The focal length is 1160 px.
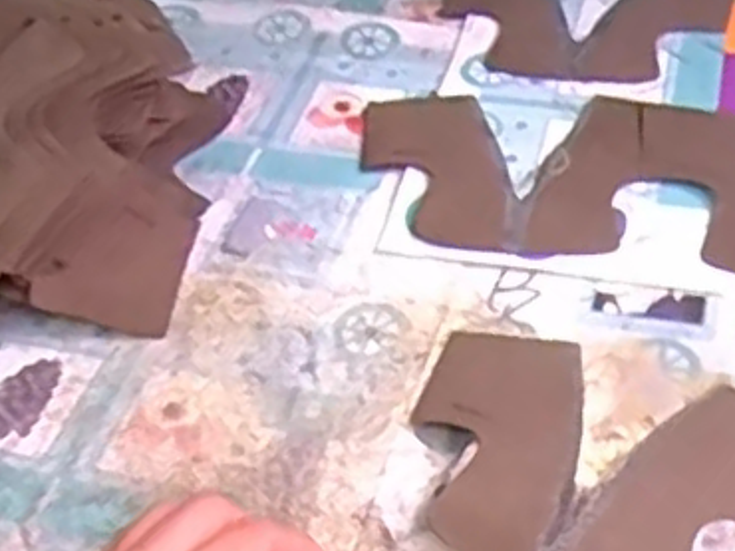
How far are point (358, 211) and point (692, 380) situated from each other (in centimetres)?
22.7

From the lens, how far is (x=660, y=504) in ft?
1.583

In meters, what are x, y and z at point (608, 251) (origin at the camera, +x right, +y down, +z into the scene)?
(0.132, -0.013, 0.625)

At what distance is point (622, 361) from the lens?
562 millimetres

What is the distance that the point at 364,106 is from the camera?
29.88 inches

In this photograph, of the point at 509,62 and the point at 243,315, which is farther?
the point at 509,62

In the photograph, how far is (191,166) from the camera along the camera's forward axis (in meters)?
0.728

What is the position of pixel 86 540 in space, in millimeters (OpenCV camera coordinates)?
(-126, 120, 538)

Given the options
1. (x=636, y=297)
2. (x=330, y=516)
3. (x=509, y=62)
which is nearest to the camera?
(x=330, y=516)

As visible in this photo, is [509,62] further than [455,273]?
Yes

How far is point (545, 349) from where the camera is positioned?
22.64 inches

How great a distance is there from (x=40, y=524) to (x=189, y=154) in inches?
10.72

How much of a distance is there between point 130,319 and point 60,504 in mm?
117

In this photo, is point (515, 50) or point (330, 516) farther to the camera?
point (515, 50)

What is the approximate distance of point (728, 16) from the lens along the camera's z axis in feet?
2.604

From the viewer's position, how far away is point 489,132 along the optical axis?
2.333 ft

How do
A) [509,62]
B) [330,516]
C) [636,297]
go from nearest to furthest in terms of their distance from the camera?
[330,516], [636,297], [509,62]

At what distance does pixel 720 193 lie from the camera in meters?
0.643

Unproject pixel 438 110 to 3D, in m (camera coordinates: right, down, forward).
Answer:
(0.046, -0.104, 0.738)

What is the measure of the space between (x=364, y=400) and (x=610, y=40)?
1.124 ft

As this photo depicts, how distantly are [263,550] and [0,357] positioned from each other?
0.804ft

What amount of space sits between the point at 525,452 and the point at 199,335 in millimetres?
199

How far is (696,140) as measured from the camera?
2.252 ft
